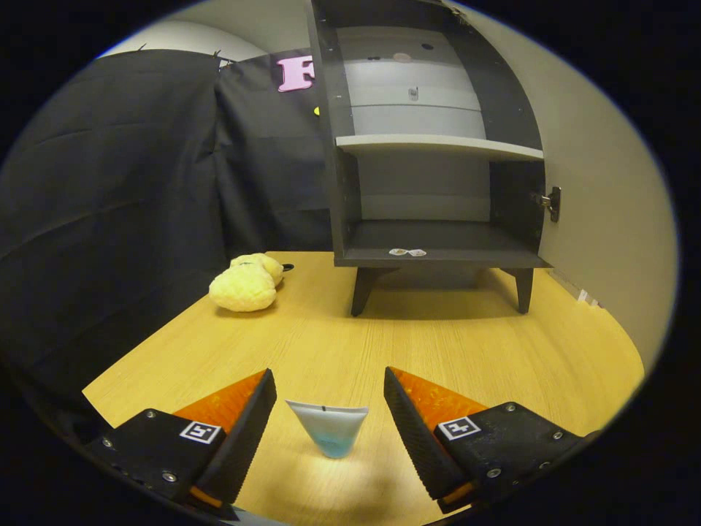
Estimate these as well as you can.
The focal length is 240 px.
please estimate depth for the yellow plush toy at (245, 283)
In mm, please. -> It's roughly 401 mm from the lens.
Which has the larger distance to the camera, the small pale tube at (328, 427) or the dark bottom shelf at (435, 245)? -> The dark bottom shelf.
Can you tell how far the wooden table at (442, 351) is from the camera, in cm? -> Around 29.0 cm.
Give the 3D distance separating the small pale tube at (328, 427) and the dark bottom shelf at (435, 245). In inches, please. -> 13.6 in or so.
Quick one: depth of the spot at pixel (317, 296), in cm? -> The depth is 47.7 cm.
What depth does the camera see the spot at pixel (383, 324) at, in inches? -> I'd say 14.5 in.
